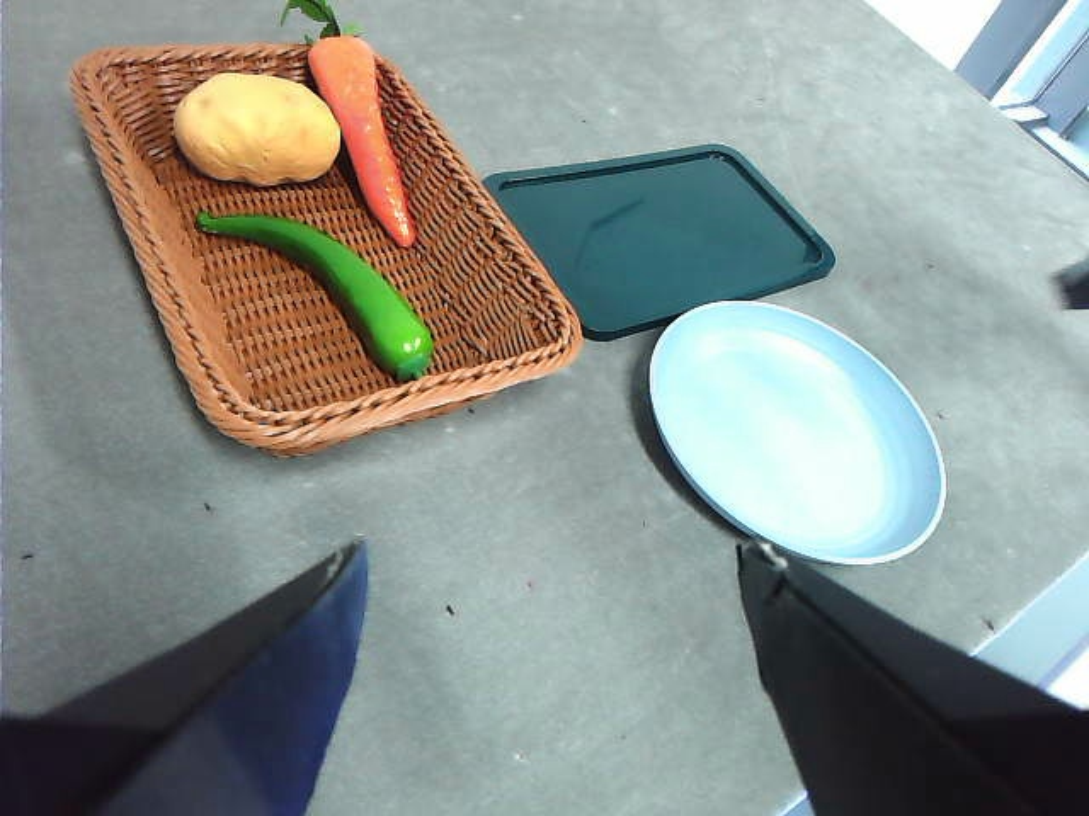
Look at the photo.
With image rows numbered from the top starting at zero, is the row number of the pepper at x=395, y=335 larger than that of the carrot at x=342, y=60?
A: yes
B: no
A
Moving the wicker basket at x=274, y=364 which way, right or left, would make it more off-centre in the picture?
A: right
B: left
B
